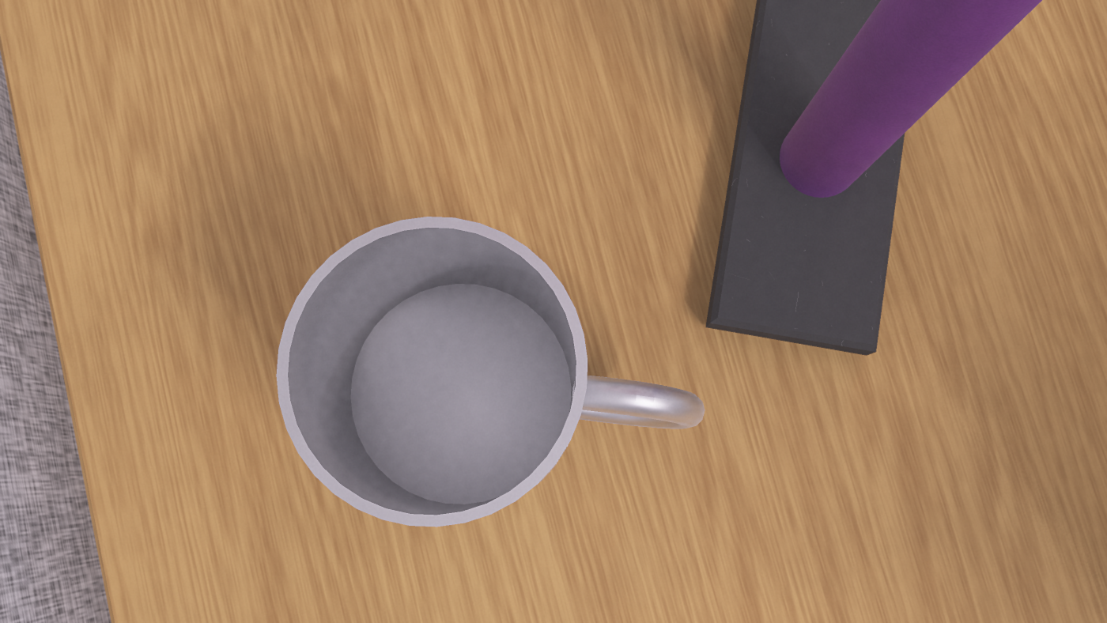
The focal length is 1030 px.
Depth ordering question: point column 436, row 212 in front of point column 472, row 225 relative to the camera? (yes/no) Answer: No
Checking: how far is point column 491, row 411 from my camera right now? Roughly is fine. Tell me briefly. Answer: Along the camera's viewing axis, point column 491, row 411 is 0.36 m out.
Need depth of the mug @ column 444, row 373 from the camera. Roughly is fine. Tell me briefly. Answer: The mug @ column 444, row 373 is at a depth of 0.36 m.
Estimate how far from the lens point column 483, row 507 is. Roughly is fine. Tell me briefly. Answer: The camera is separated from point column 483, row 507 by 0.27 m.
